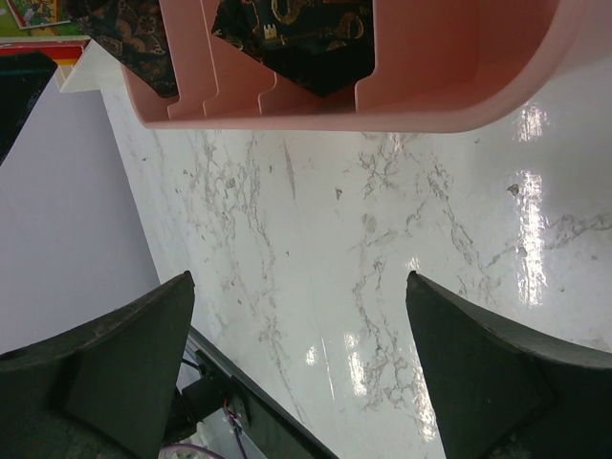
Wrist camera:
Does the end effector need a leftward or rightward shift to align with the fabric located at (126, 28)?
left
Along the gripper's forward direction, how far do the fingertips have left to the fabric located at (126, 28) (millimeters)? A rough figure will do. Leave out the unit.
181
